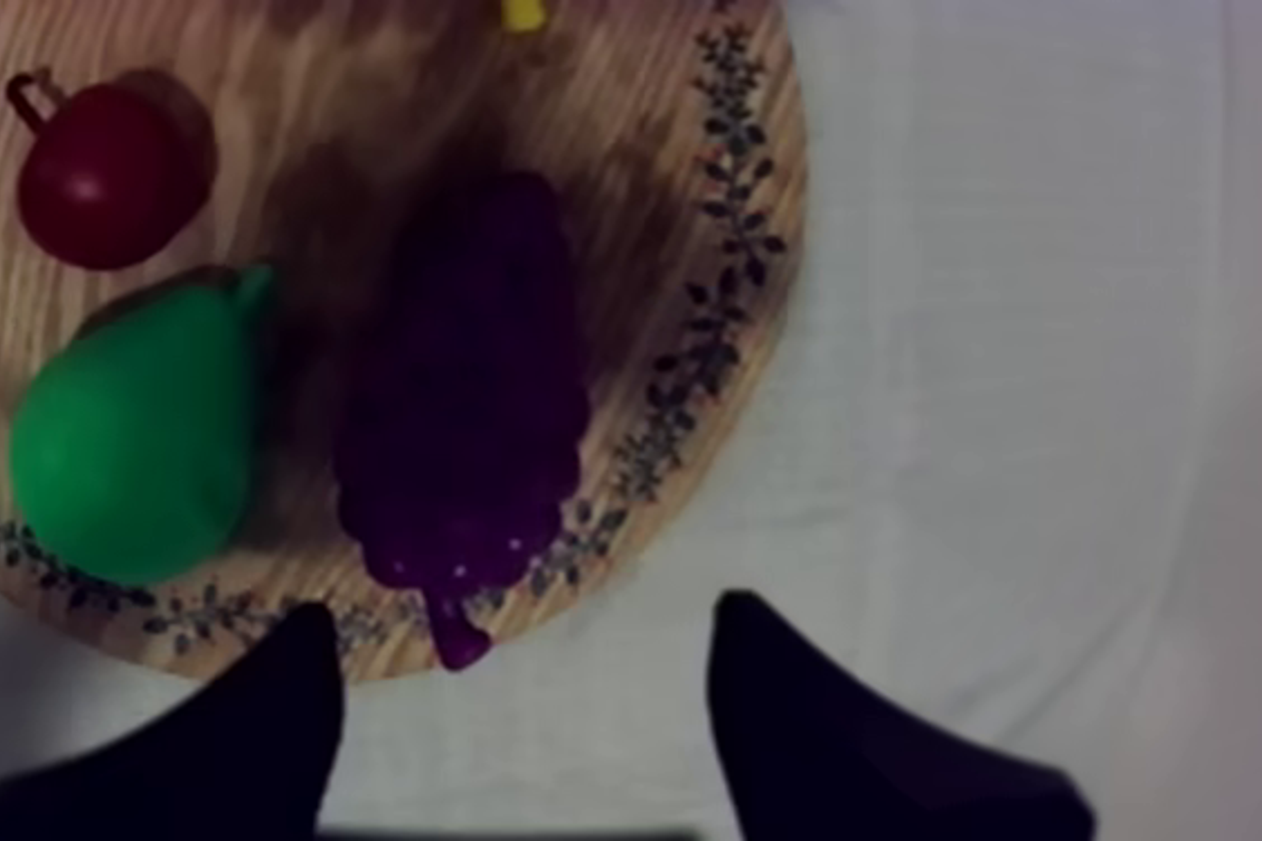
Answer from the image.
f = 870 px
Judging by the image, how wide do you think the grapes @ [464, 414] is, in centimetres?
Probably around 5.9cm.
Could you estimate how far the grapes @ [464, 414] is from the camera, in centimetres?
About 20.5cm from the camera.
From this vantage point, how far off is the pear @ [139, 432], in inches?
It's roughly 7.1in from the lens.
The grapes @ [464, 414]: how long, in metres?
Around 0.111m long.
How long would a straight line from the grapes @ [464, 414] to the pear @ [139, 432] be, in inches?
3.0in or so.
